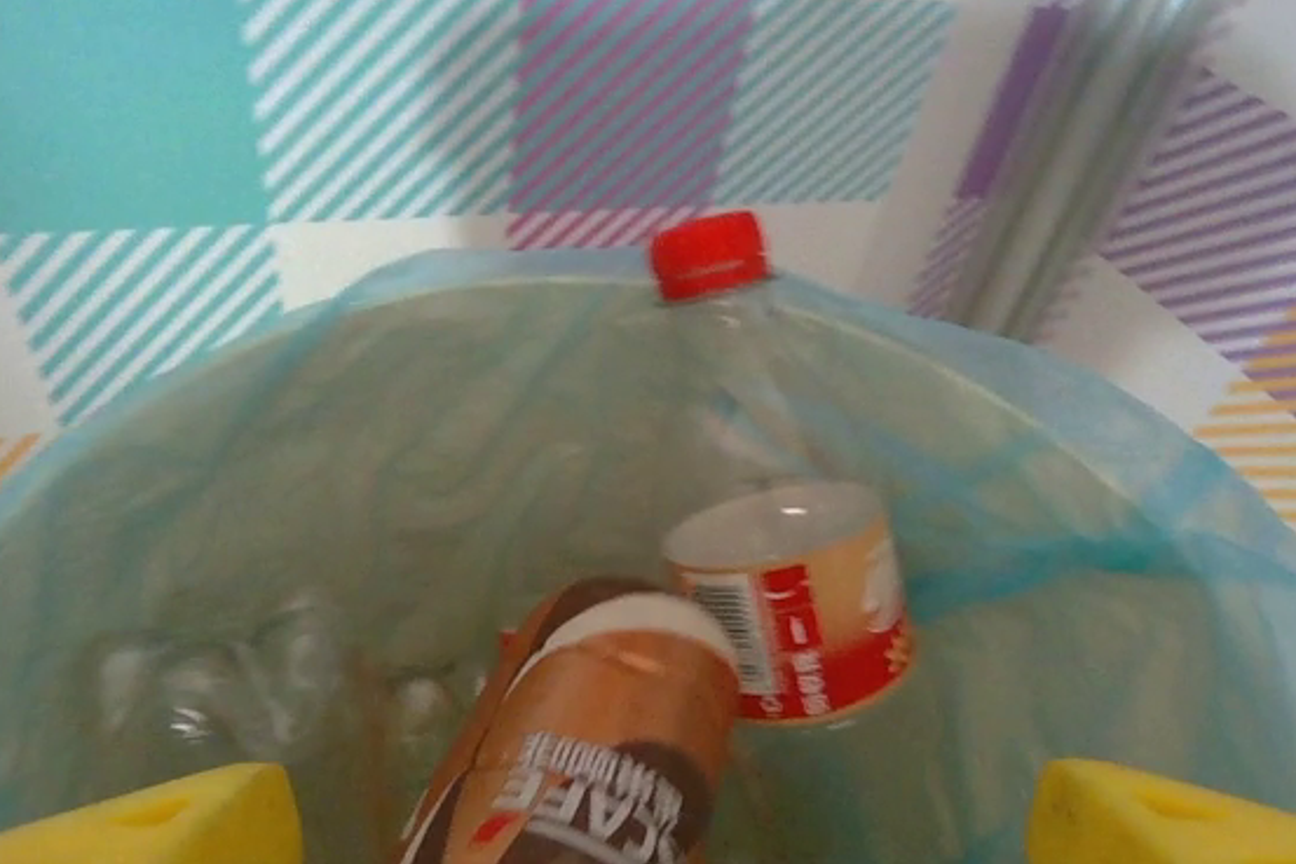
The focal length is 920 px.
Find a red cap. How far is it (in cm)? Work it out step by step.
Position in the image: (708, 256)
Edges: (650, 268), (764, 243)
Apparent size = sqrt((764 - 650)^2 + (268 - 243)^2) = 117 px
Real size ≈ 2.9 cm
Depth = focal length * real size / apparent size = 920 * 2.9 / 117 = 22.8 cm
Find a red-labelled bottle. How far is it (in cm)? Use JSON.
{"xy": [795, 602], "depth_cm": 22.7}
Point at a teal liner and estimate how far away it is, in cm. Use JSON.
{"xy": [378, 415], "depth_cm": 22.5}
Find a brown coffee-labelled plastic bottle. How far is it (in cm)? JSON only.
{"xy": [577, 837], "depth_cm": 16.2}
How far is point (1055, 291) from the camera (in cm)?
45.1
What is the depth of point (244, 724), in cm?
21.3
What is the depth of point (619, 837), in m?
0.165
